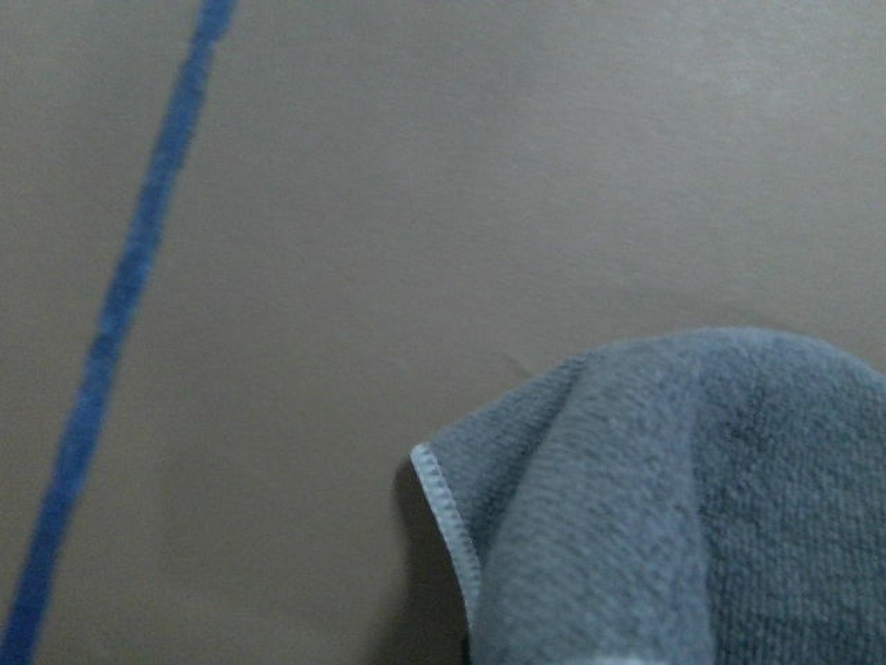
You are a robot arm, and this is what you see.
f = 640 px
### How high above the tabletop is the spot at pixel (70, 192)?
0 mm

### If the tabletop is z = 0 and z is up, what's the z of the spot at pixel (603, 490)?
41 mm

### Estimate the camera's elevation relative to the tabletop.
169 mm

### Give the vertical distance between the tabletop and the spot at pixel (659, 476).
36 mm

